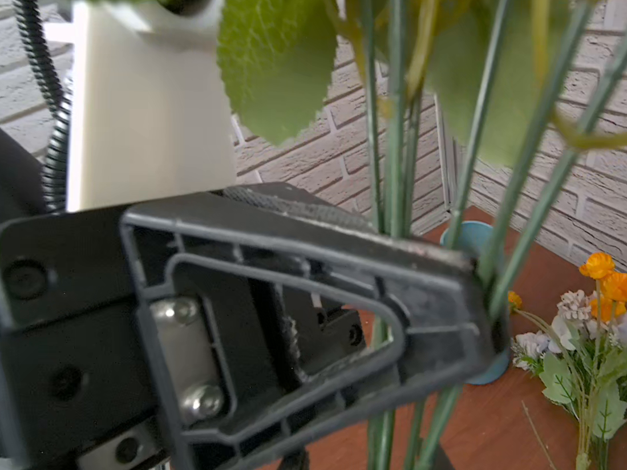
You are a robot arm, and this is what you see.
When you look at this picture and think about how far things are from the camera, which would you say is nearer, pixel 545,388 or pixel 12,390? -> Pixel 12,390.
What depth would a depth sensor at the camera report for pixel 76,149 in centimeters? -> 11.6 centimetres.
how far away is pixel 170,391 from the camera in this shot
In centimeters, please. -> 10.4 centimetres.
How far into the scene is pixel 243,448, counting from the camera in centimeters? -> 9.8 centimetres.
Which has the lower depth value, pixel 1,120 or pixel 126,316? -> Pixel 126,316.
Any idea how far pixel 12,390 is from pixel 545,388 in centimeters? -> 54.6 centimetres.
